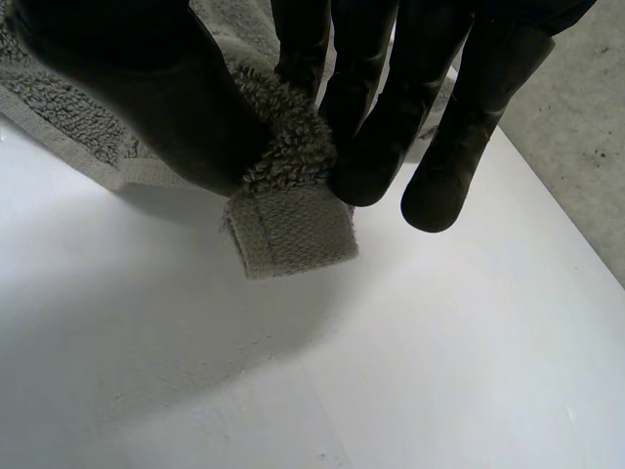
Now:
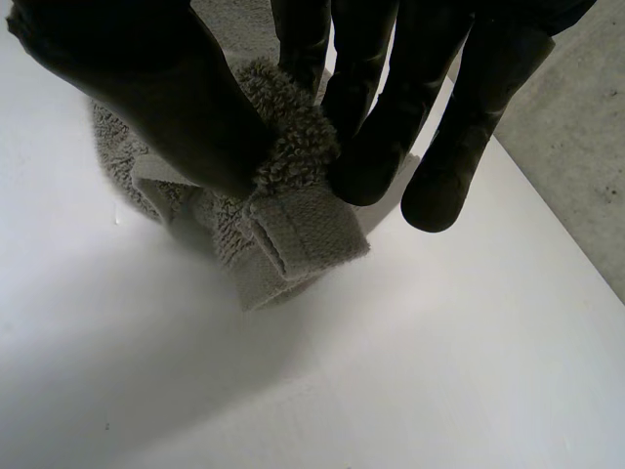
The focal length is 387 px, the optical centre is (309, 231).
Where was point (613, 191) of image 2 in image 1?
[602, 155]
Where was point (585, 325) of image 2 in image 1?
[577, 292]
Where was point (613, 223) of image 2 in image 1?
[602, 188]
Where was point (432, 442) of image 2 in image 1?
[423, 417]
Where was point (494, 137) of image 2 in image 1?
hidden
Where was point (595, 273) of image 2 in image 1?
[582, 240]
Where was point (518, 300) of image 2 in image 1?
[510, 262]
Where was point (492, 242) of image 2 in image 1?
[482, 202]
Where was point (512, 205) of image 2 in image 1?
[499, 168]
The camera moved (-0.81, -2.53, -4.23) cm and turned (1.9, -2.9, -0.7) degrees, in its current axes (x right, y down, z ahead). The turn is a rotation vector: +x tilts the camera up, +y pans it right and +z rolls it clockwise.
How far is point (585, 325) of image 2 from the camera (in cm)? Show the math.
In image 1: (577, 292)
Lens distortion: small
Corrected for the turn = (577, 292) rotated by (-1.9, 2.9, 0.7) degrees = (608, 311)
Parallax in x = 608 - 585 = 23 px
Pixels from centre = 608 - 309 = 299 px
Depth = (focal length * move right - pixels from centre * move ahead) / parallax = (387 * (-0.81) - 299 * (-4.23)) / 23 = (-313.47 - (-1264.77)) / 23 = 951.3 / 23 = 41.4 cm
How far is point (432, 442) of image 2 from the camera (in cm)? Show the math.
In image 1: (423, 417)
Lens distortion: small
Corrected for the turn = (423, 417) rotated by (-1.9, 2.9, 0.7) degrees = (444, 438)
Parallax in x = 444 - 432 = 12 px
Pixels from centre = 444 - 309 = 135 px
Depth = (focal length * move right - pixels from centre * move ahead) / parallax = (387 * (-0.81) - 135 * (-4.23)) / 12 = (-313.47 - (-571.05)) / 12 = 257.58 / 12 = 21.5 cm
